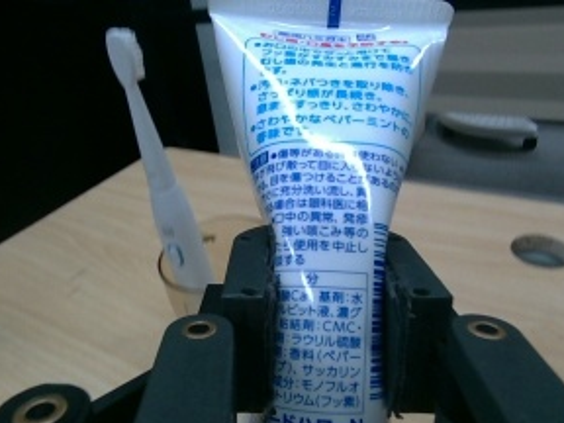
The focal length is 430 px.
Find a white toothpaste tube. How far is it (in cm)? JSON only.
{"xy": [329, 61], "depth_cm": 9.7}
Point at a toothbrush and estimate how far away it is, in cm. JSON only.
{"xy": [126, 55], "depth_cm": 19.9}
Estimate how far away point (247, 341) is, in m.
0.078
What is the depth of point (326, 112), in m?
0.093
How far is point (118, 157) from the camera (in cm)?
148.7
